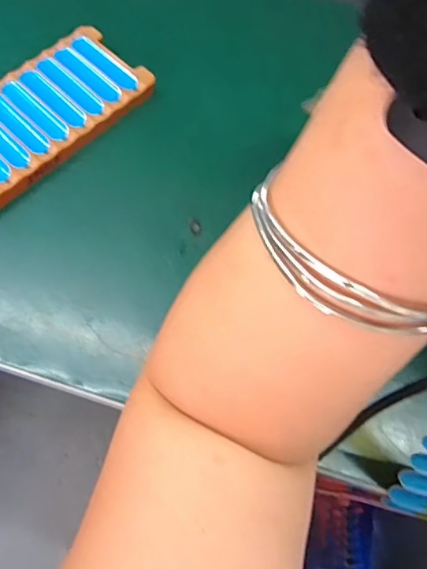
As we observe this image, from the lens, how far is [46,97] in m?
0.300

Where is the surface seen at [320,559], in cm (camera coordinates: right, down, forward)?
(16.2, 45.4, 91.2)

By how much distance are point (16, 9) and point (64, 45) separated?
0.093m

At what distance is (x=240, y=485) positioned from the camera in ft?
0.591

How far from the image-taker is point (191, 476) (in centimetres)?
17.7

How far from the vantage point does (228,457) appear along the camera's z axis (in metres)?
0.185

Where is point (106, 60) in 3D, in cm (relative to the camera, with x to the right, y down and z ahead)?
(-7.6, -15.9, 31.9)

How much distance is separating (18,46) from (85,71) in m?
0.099

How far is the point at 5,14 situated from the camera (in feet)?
1.181

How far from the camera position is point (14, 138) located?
286 millimetres

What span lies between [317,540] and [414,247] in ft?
2.989

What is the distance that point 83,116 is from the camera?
0.300 meters

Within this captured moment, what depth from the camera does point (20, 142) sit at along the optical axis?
0.286 m

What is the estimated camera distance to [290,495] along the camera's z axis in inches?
7.90

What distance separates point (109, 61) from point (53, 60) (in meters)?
0.040

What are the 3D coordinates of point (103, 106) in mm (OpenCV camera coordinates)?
(-75, -120, 306)
